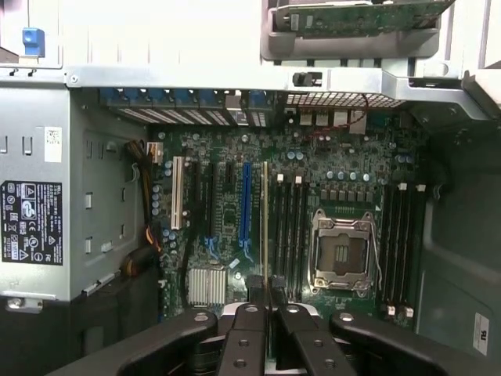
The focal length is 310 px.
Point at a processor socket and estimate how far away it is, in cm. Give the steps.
Location: (341, 258)
Opposite edges: (340, 289), (344, 220)
Span in the image = sqrt((344 - 340)^2 + (289 - 220)^2) = 69 px
True span: about 8.3 cm
Depth = focal length * true span / span in the image = 310 * 8.3 / 69 = 37.3 cm
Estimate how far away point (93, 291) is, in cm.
26.6
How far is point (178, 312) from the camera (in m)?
0.39
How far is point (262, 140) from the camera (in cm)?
36.4
